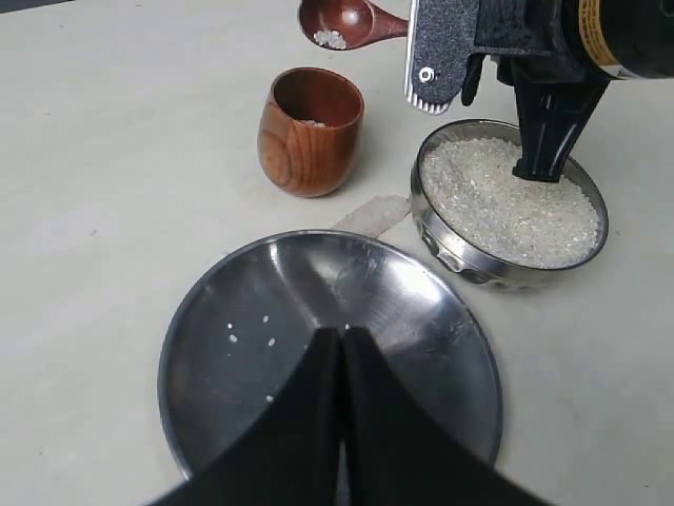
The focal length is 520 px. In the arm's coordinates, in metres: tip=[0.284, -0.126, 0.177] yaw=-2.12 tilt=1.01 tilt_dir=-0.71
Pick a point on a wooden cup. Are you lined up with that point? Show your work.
Wooden cup: at (311, 131)
Spot straight below the gripper: (247, 502)
Error right in the image ≈ 0.012 m
Error up in the image ≈ 0.206 m
Image right, in the arm's axes = (cos(yaw), sin(yaw)) = (cos(-2.12), sin(-2.12)) = (-0.522, -0.853)
Image up, in the arm's axes = (-sin(yaw), cos(yaw)) = (0.853, -0.522)
Move = error right × image right + error up × image up = 0.012 × (-0.522, -0.853) + 0.206 × (0.853, -0.522) = (0.169, -0.118) m
Goal = tip + move = (0.284, -0.126) + (0.169, -0.118) = (0.453, -0.244) m
Distance to move = √(0.169² + (-0.118)²) = 0.206 m
Lined up (within 0.02 m)? 0.206 ≥ 0.02, so no
